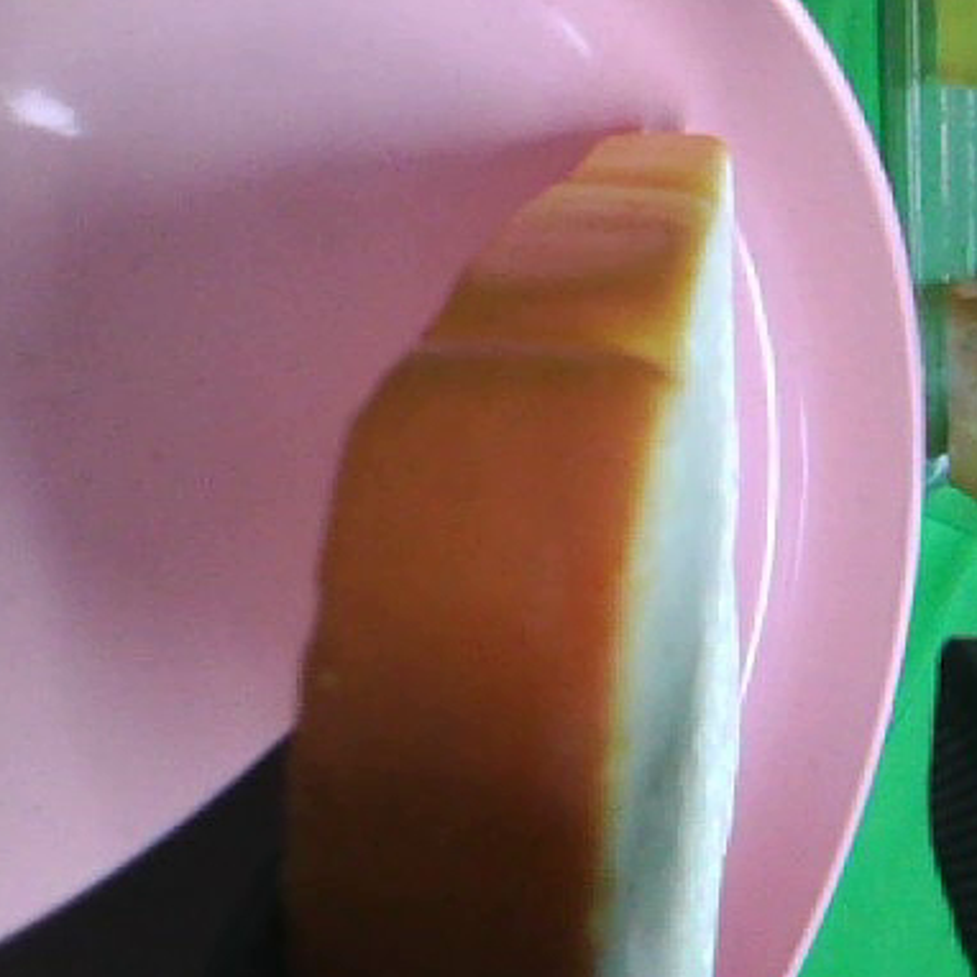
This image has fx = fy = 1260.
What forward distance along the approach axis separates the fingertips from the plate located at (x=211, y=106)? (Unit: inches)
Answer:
1.7 in.
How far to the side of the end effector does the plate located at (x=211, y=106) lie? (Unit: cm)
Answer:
5.2 cm left.
